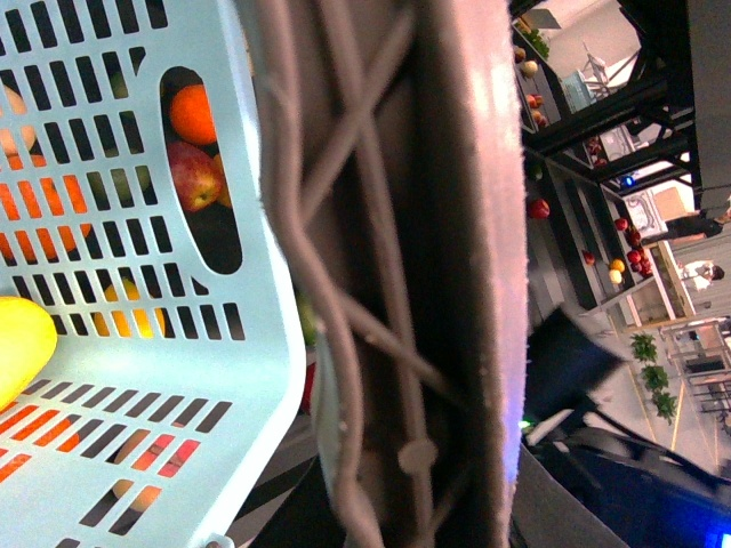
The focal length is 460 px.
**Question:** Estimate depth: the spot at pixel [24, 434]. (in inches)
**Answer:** 9.6

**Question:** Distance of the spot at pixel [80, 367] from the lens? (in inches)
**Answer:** 11.3

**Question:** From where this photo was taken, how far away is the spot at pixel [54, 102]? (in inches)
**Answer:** 9.2

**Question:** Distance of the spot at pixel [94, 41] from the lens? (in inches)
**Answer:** 8.6

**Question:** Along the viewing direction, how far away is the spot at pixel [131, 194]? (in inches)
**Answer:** 9.6

